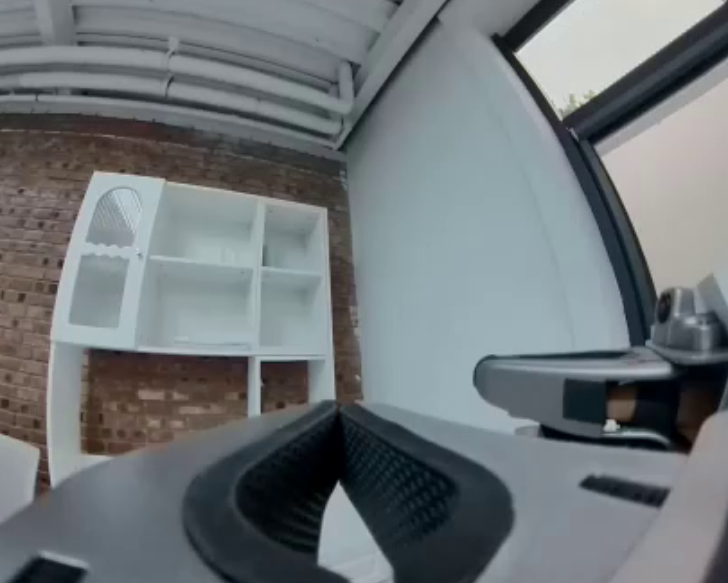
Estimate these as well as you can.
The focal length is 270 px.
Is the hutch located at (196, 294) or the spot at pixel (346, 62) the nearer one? the hutch located at (196, 294)
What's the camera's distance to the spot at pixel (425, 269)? 44.6 in
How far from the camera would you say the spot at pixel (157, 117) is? 45.1 in
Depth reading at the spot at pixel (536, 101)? 33.7 in
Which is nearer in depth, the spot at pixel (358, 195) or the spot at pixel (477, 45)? the spot at pixel (477, 45)
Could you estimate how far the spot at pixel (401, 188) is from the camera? 51.0 in
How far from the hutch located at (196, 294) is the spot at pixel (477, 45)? 63.8 in
